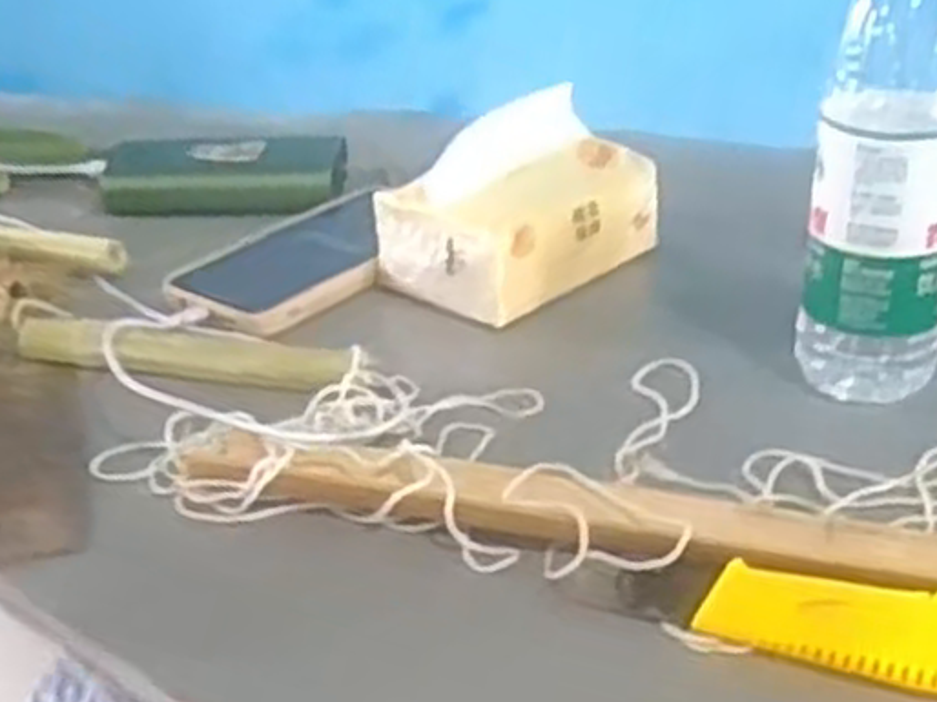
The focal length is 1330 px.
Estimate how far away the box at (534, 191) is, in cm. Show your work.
Edge pixels: (382, 283), (636, 151)
Real span ≈ 15.0 cm
Span in the image = √((636 - 382)² + (283 - 151)²) = 286 px
Distance = focal length × real span / span in the image = 1330 × 15.0 / 286 = 69.8 cm
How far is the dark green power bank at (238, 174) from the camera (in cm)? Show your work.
Edge pixels: (100, 175), (346, 174)
Real span ≈ 14.8 cm
Span in the image = √((346 - 100)² + (175 - 174)²) = 246 px
Distance = focal length × real span / span in the image = 1330 × 14.8 / 246 = 80.0 cm
